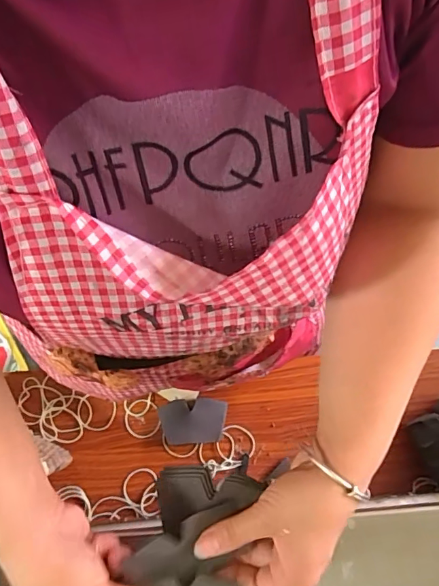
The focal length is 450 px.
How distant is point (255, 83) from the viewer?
20.1cm

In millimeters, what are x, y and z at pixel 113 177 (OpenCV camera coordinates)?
(-52, -57, 222)

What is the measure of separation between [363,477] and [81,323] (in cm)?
21.4

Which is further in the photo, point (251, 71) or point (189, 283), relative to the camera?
point (189, 283)

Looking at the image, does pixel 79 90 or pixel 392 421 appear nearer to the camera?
pixel 79 90

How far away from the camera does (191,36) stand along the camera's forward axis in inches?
6.89

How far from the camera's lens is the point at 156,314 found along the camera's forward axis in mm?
266

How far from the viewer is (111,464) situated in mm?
588

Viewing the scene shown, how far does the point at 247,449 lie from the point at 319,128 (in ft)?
1.532

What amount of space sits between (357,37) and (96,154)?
126mm

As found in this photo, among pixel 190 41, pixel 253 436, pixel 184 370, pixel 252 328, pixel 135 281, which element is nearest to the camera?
pixel 190 41

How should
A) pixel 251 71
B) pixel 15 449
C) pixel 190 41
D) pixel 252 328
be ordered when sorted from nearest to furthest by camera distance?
1. pixel 190 41
2. pixel 251 71
3. pixel 252 328
4. pixel 15 449

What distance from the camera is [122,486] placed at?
0.577 meters

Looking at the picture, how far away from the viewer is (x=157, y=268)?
23.4 centimetres

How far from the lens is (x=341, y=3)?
0.178m

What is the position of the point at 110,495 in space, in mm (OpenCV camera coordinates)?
(-139, 258, 572)

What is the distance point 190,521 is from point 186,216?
0.235 metres

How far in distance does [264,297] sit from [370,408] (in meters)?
0.132

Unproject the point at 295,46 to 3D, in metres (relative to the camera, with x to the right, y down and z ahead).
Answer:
(0.032, -0.105, 0.191)

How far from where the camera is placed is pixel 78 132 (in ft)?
0.663

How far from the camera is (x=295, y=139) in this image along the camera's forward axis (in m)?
0.218

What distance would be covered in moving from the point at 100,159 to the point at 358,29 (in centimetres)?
12.7

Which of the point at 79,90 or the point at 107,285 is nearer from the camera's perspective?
the point at 79,90
